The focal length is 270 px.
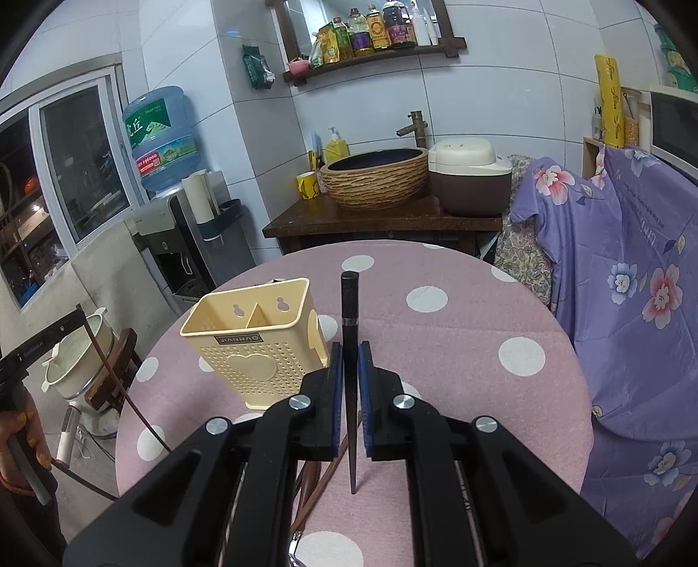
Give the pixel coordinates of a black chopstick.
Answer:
(350,371)

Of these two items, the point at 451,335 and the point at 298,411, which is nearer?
the point at 298,411

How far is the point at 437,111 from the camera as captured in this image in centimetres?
88.2

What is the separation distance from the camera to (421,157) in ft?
2.414

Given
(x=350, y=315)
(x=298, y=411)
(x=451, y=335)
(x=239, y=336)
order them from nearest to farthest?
(x=298, y=411) < (x=350, y=315) < (x=239, y=336) < (x=451, y=335)

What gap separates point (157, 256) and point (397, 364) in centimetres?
105.9

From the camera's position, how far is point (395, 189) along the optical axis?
75.5cm

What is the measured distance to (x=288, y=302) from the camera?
0.964 ft

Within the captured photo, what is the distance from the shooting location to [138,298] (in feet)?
2.888

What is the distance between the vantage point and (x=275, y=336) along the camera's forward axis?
0.230 metres

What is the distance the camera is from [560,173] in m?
0.512

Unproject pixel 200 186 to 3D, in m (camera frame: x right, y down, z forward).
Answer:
(-0.477, -0.306, 0.723)

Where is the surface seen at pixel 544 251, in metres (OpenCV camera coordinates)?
(0.515, -0.080, 0.569)

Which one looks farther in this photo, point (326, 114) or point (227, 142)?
point (326, 114)

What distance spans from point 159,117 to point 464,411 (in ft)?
3.673

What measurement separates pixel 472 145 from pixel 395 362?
58.3 cm

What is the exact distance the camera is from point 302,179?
1.071 meters

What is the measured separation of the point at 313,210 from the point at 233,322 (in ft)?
2.405
